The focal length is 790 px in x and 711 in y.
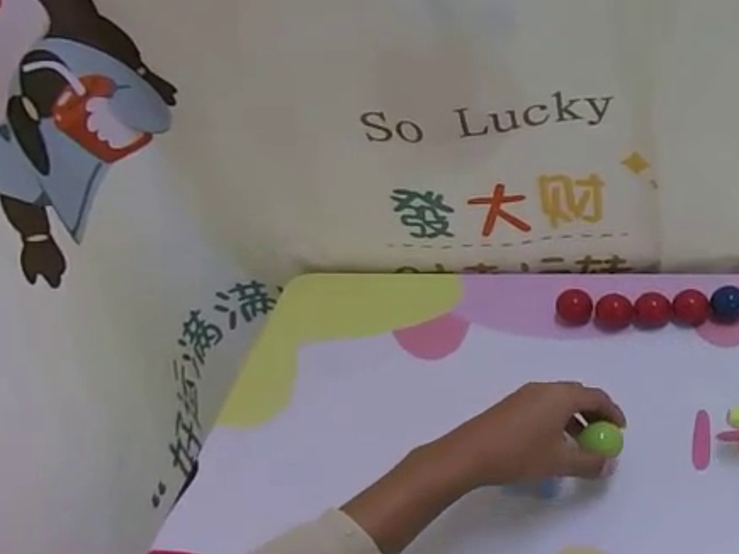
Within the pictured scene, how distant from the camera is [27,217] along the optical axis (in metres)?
0.671

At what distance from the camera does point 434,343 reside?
74.5 cm

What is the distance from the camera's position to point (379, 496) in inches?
19.50

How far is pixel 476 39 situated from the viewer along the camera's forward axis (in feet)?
2.026

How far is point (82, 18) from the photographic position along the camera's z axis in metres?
0.725

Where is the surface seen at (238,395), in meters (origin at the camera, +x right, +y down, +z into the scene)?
(-0.111, 0.119, 0.782)

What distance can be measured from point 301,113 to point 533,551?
17.40 inches

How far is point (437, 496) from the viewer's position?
0.491 m

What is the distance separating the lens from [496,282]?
0.788 m

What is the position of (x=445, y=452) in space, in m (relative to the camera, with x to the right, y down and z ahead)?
(0.047, 0.124, 0.511)

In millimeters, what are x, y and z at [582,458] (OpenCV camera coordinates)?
(145, 143, 538)

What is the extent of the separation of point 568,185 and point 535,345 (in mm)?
166

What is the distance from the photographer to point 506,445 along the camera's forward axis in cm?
50.4

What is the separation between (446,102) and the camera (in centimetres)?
65.7
